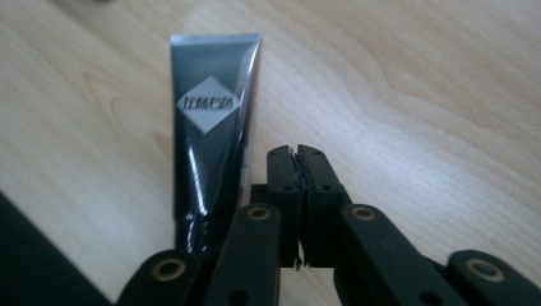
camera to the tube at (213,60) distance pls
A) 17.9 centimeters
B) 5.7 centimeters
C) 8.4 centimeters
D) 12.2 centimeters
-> A
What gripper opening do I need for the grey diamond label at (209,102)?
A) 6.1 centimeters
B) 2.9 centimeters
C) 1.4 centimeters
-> B
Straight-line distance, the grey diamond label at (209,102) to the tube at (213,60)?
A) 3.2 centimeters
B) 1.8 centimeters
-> A
